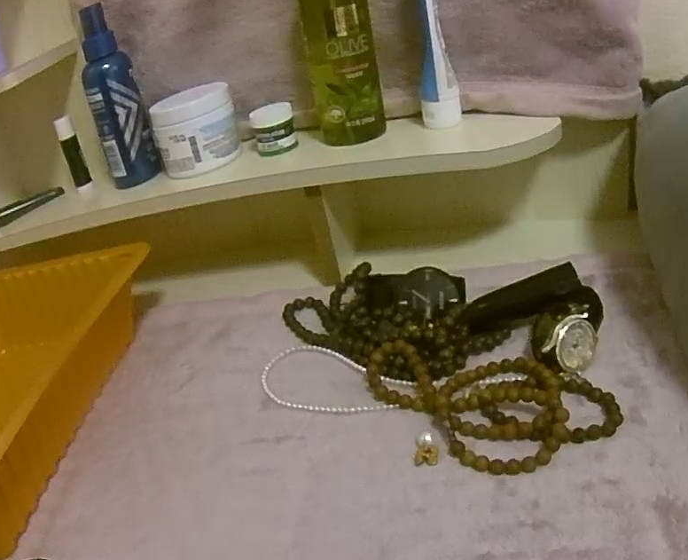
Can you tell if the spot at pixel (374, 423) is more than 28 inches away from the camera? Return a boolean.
false
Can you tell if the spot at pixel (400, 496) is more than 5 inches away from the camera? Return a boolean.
true
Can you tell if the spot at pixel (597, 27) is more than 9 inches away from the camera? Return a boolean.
true
